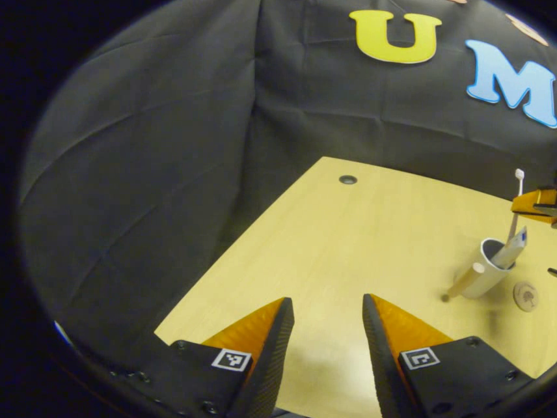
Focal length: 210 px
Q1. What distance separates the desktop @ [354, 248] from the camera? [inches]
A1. 16.6

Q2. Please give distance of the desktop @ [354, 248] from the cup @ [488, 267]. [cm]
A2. 28.3

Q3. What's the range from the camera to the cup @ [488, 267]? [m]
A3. 0.188

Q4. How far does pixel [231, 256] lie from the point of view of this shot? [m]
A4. 0.445

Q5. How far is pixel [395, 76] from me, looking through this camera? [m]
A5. 0.527

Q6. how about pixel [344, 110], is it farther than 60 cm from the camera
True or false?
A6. true

